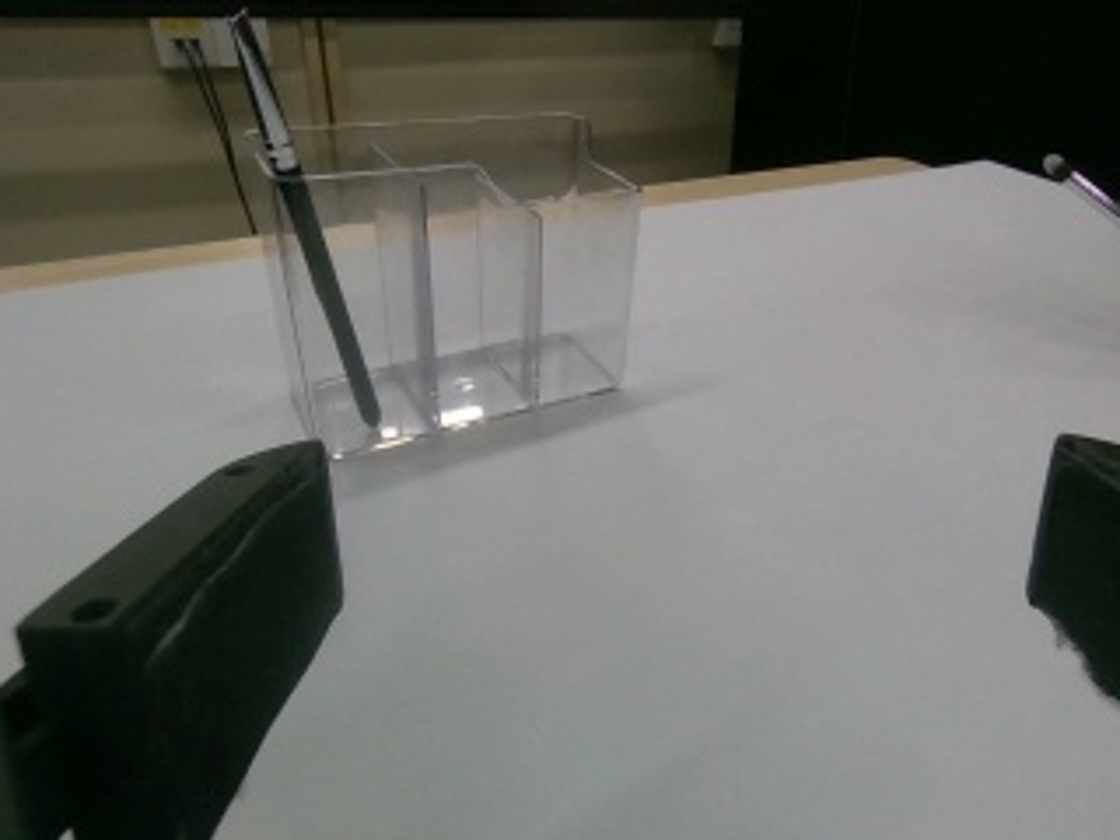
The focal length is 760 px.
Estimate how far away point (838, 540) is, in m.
0.256
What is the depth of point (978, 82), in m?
1.252
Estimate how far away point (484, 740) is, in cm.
18.8
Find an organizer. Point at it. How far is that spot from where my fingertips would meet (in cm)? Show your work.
Where the fingertips would meet: at (675, 470), depth ~ 11.4 cm
Organizer: at (477, 218), depth ~ 24.9 cm
Ahead = object depth - fingertip depth = 24.9 - 11.4 = 13.5 cm
Right of the fingertips ~ -5.3 cm
Down from the fingertips ~ -7.3 cm
Total distance = sqrt(ahead**2 + right**2 + down**2) = sqrt(13.5**2 + (-5.3)**2 + (-7.3)**2) = 16.2 cm
